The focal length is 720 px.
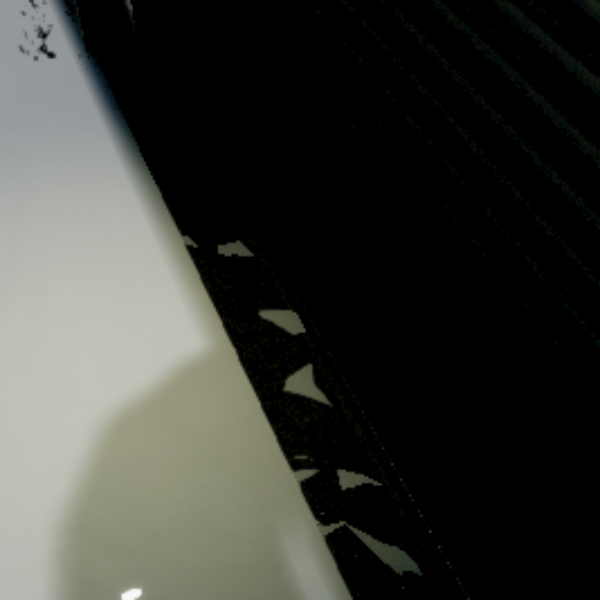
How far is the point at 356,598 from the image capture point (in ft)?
10.3

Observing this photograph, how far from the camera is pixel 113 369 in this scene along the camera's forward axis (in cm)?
398

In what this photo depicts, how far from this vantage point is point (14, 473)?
11.4 feet

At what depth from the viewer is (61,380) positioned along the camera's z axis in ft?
12.8

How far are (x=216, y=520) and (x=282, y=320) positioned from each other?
154cm

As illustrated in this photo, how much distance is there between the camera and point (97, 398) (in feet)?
12.5

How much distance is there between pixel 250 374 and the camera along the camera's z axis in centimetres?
418

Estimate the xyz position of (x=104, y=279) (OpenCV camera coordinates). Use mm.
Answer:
(-1131, -70, 4492)

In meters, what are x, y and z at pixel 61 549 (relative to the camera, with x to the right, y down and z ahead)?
(-1.06, 1.12, 3.17)

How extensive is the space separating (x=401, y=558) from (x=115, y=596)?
4.33 ft

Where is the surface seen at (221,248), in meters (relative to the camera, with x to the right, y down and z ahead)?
(-0.50, -0.29, 4.99)

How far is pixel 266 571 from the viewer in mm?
3094

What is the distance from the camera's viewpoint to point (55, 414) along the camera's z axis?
374 centimetres

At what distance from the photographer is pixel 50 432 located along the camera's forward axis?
3643 mm
